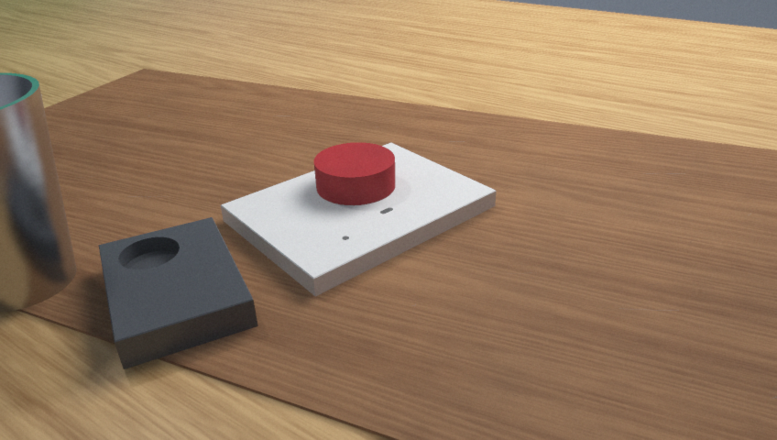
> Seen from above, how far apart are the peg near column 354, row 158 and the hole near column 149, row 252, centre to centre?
5.2 inches
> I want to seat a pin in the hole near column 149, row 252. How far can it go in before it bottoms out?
0.4 inches
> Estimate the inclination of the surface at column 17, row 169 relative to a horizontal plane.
84 degrees
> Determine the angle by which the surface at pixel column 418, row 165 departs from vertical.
90 degrees
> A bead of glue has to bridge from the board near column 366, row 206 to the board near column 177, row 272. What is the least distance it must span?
0.5 inches
